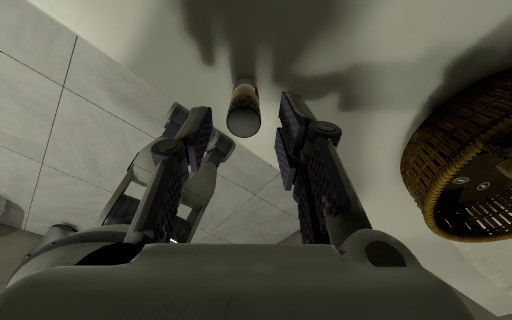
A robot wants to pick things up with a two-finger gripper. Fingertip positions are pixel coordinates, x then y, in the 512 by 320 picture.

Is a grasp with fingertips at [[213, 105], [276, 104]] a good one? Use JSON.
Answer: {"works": true}

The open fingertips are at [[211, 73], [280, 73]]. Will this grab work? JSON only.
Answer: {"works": false, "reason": "slips"}

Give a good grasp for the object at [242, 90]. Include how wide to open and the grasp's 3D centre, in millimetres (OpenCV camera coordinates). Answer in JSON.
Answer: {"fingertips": [[216, 103], [273, 107]], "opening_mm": 46, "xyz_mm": [-9, -44, 164]}

